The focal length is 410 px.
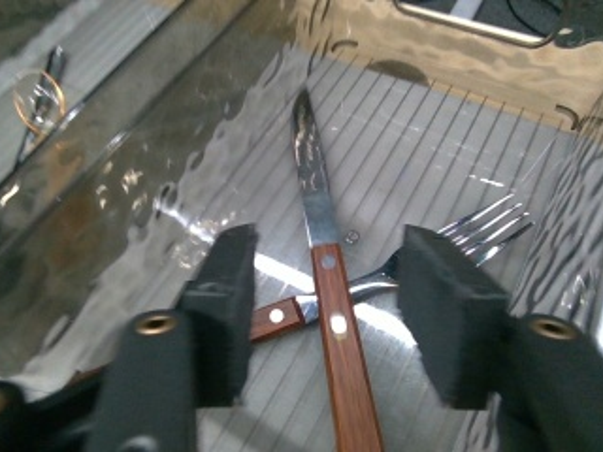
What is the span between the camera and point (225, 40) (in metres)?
0.17

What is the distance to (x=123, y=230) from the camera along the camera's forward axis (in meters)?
0.16

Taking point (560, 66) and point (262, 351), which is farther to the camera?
point (560, 66)

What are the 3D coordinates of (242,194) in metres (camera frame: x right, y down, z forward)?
(-0.031, -0.016, 0.213)

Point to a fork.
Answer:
[391,268]

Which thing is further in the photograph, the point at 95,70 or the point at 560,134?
the point at 95,70

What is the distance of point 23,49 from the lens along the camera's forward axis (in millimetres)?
265

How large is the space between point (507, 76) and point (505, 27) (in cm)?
2.5

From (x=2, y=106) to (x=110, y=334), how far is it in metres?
0.18

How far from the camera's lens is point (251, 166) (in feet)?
0.73

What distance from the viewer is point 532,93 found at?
0.737 feet

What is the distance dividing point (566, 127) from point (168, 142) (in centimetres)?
20.4

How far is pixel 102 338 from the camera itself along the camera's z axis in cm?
18.2

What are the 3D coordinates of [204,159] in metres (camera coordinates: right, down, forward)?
(-0.046, -0.032, 0.194)

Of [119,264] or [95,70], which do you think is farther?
[95,70]

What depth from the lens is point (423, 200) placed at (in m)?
0.21

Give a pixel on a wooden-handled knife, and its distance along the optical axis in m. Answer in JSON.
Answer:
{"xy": [323, 249], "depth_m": 0.181}

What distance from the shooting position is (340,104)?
23.9 centimetres

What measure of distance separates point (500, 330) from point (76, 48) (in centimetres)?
31.7
